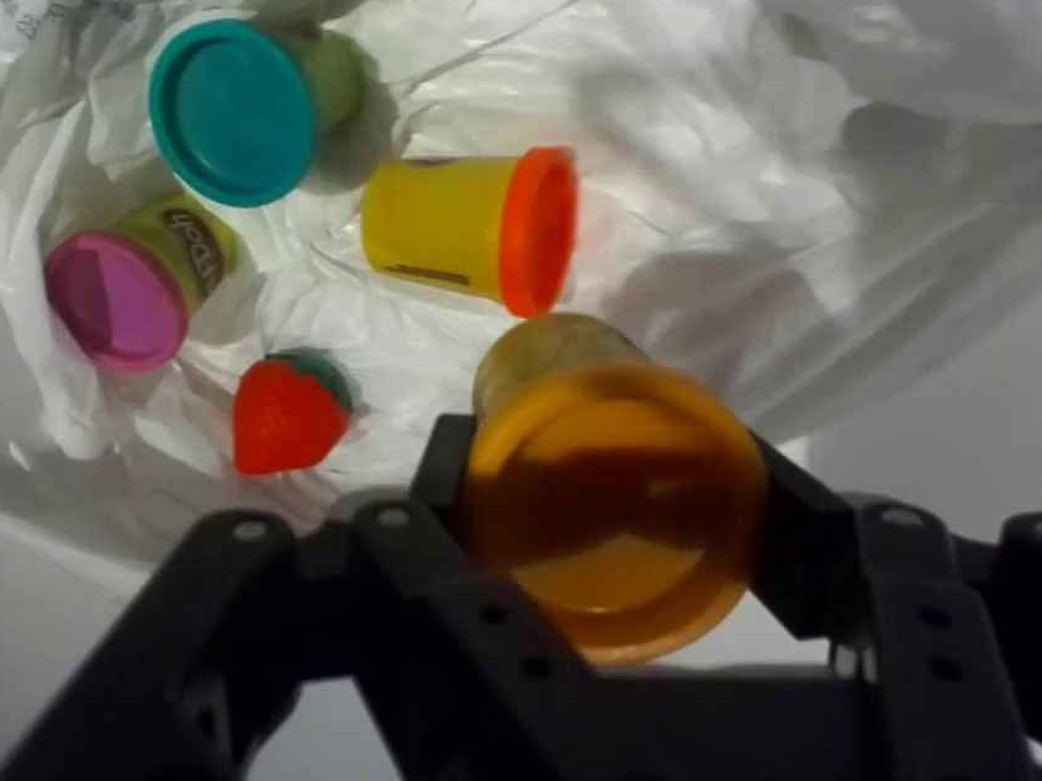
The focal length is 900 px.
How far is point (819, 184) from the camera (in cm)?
25.7
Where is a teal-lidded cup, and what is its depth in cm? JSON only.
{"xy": [257, 86], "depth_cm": 24.6}
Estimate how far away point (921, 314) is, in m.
0.281
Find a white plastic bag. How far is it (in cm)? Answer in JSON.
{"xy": [866, 86], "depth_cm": 23.6}
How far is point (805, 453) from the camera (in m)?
0.317
